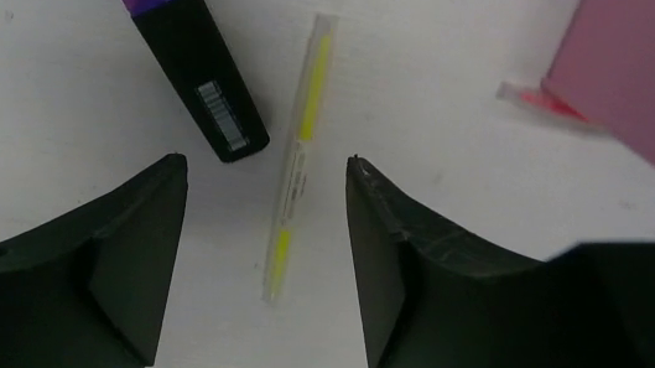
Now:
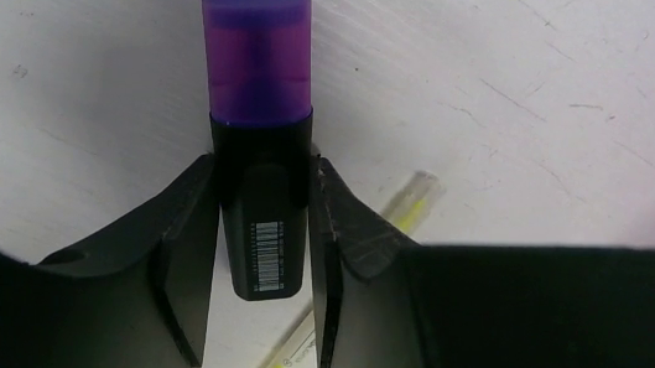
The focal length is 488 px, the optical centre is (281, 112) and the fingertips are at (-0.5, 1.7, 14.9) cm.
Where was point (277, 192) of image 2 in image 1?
[198, 55]
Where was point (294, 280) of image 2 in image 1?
[256, 133]
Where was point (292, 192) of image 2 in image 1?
[210, 53]
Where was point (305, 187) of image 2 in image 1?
[221, 48]
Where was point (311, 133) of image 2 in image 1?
[203, 1]
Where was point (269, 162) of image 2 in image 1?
[178, 33]
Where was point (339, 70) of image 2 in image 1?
out of view
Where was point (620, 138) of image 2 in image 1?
out of view
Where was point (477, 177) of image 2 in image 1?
[367, 7]
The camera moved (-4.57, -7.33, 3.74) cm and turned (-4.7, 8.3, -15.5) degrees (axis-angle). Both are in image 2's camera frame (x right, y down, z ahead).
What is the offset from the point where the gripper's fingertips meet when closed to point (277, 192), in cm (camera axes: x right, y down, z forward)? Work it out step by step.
In image 1: (198, 55)
Lens distortion: small
Corrected for the turn = (198, 55) rotated by (4.7, -8.3, 15.5) degrees = (147, -19)
Disparity in y = -19 − 192 = -211 px
Pixels from centre = -19 − 112 = -131 px
Depth = (focal length × move down − pixels from centre × move ahead) ÷ disparity = (488 × (-7.33) − (-131) × 3.74) ÷ (-211) = (-3577.04 − (-489.94)) ÷ (-211) = -3087.1 ÷ (-211) = 14.6 cm
Right of the camera = (x − centre x) × depth ÷ focal length = (277 − 281) × 14.6 ÷ 488 = -0.1 cm
Down from the camera = (y − centre y) × depth ÷ focal length = (192 − 112) × 14.6 ÷ 488 = 2.4 cm
From the fingertips = (right, down, depth) − fingertips = (-0.1, 2.4, 14.6) − (-0.5, 1.7, 14.9) = (0.4, 0.7, -0.3) cm
Between the fingers? yes
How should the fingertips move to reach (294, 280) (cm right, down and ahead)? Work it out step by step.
In image 1: (256, 133)
Lens distortion: small
Corrected for the turn = (256, 133) rotated by (4.7, -8.3, 15.5) degrees = (186, 76)
Disparity in y = 76 − 280 = -204 px
Pixels from centre = 76 − 112 = -36 px
Depth = (focal length × move down − pixels from centre × move ahead) ÷ disparity = (488 × (-7.33) − (-36) × 3.74) ÷ (-204) = (-3577.04 − (-134.64)) ÷ (-204) = -3442.4 ÷ (-204) = 16.9 cm
Right of the camera = (x − centre x) × depth ÷ focal length = (294 − 281) × 16.9 ÷ 488 = 0.5 cm
Down from the camera = (y − centre y) × depth ÷ focal length = (280 − 112) × 16.9 ÷ 488 = 5.8 cm
From the fingertips = (right, down, depth) − fingertips = (0.5, 5.8, 16.9) − (-0.5, 1.7, 14.9) = (1.0, 4.1, 2.0) cm
Between the fingers? no
